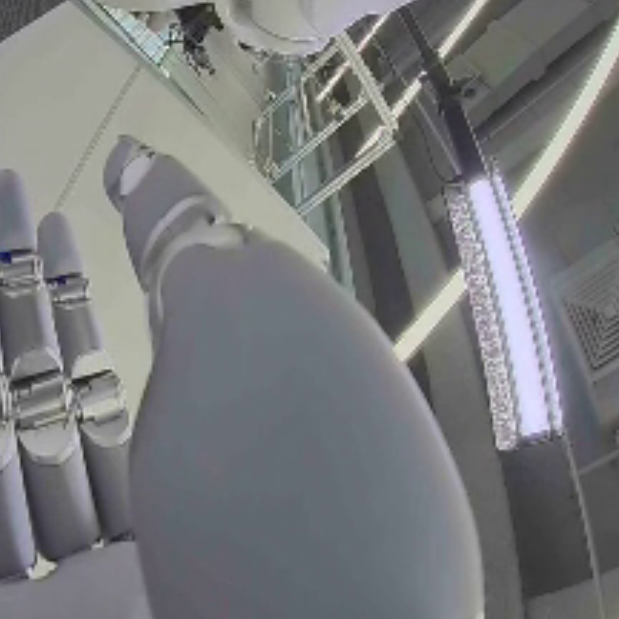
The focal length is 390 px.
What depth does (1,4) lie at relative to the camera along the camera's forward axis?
0.298 metres

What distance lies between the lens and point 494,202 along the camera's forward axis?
2.260 ft

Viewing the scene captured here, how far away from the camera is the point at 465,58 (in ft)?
11.789

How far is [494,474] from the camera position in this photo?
2.432m

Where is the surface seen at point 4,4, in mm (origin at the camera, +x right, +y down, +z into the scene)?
(-335, -306, 306)

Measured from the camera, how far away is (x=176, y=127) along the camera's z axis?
1.325 metres

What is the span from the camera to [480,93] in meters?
3.476

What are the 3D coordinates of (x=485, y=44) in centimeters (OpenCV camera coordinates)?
(188.0, -200.5, 349.5)

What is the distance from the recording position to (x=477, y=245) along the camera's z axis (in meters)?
0.696

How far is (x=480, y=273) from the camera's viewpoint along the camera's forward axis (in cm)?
68.9

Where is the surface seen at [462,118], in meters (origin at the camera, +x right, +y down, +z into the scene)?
(0.314, -0.286, 0.729)

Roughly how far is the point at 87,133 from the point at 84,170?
11.1cm

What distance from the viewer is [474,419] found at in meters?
2.641

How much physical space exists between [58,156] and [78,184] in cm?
11.0
